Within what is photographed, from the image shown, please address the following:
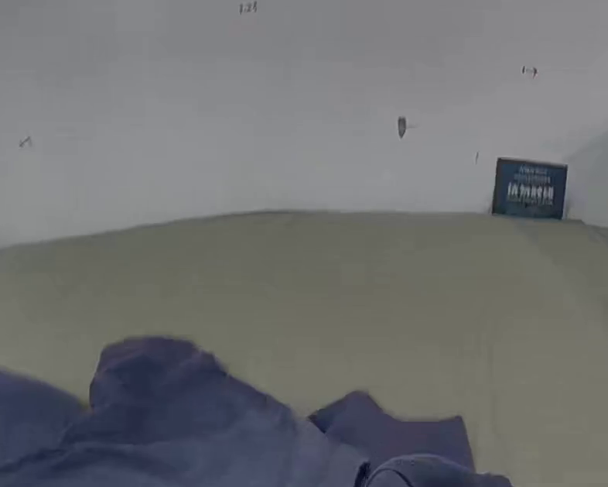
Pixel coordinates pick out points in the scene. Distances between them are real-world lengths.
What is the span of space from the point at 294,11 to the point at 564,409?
92.8cm

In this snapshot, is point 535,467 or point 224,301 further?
point 224,301

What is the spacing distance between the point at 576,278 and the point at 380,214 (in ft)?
1.493

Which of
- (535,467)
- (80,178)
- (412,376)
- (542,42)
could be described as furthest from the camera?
(80,178)

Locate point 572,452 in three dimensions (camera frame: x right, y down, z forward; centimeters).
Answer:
(20.3, 15.4, 26.3)

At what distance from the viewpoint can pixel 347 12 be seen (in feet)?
2.957

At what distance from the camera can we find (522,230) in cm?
77.9

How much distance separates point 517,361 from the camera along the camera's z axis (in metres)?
0.383

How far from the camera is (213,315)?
1.793 ft

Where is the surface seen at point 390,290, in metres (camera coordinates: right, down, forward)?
(0.111, 0.060, 0.563)

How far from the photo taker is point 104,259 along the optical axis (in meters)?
0.841

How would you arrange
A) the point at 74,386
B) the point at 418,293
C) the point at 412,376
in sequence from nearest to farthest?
the point at 412,376 < the point at 74,386 < the point at 418,293

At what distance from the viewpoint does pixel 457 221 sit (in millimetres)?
860

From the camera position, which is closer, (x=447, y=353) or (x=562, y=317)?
(x=447, y=353)

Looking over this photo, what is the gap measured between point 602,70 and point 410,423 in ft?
3.149

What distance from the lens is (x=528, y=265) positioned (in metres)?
0.612

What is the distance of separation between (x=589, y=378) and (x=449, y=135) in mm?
716

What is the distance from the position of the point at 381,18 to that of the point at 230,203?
529 millimetres

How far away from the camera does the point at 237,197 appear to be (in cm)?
106.7

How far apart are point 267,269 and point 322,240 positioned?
0.144 m

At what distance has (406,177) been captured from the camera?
995 mm

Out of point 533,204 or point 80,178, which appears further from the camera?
point 80,178

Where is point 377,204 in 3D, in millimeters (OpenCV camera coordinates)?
(166, -91, 1024)
